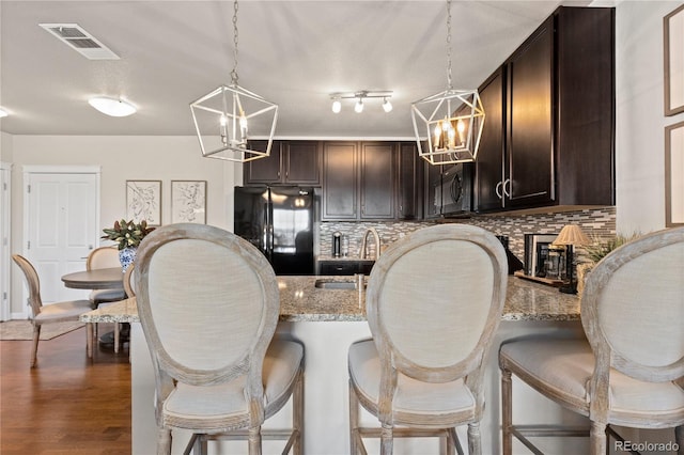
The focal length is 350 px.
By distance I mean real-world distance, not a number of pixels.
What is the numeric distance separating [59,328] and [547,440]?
489 cm

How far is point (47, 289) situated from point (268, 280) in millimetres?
5143

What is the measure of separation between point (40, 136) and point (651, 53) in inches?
239

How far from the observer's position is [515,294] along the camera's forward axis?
1615mm

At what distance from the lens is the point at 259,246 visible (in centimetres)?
388

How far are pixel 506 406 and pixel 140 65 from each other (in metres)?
3.03

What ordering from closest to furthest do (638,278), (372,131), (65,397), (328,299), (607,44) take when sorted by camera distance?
1. (638,278)
2. (328,299)
3. (607,44)
4. (65,397)
5. (372,131)

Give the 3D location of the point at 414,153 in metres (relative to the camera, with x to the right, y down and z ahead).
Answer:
(0.90, -0.92, 4.33)

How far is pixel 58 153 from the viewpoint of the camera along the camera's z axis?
4.52 metres

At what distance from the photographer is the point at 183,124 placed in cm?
400

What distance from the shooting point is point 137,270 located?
956mm

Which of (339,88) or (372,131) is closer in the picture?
(339,88)

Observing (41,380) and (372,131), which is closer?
(41,380)

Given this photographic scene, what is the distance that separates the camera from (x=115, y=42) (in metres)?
2.18

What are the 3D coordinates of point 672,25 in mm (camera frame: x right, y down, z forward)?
(1392, -853, 1464)

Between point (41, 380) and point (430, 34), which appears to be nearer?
point (430, 34)

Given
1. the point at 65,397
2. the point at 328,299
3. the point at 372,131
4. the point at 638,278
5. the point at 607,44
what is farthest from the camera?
the point at 372,131

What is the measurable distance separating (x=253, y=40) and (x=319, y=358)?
6.16 ft

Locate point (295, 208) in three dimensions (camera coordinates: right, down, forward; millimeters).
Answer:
(-525, -211, 3930)

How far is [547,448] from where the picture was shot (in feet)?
5.21

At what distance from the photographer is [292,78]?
2656 millimetres

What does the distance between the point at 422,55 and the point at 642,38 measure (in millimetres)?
1136

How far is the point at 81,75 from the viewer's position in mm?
2678
